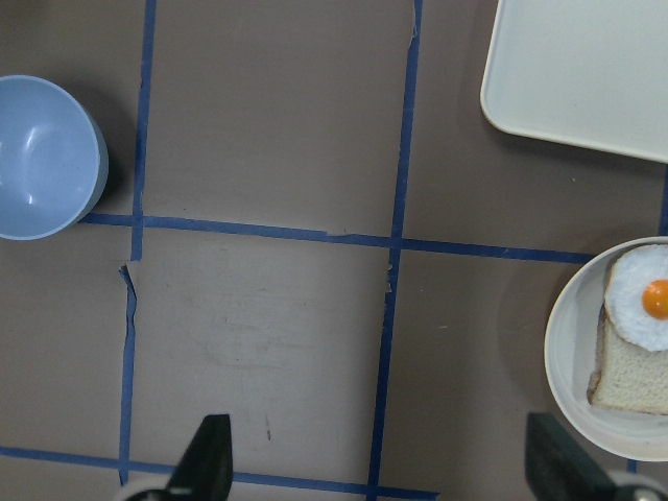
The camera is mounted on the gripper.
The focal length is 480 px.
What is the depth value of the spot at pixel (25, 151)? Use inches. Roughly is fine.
17 inches
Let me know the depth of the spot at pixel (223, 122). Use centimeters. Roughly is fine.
44 centimeters
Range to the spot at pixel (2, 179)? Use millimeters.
435 millimeters
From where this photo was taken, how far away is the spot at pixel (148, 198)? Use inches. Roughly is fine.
18 inches
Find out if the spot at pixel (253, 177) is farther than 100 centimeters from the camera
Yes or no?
no
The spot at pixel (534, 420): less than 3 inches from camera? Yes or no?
no
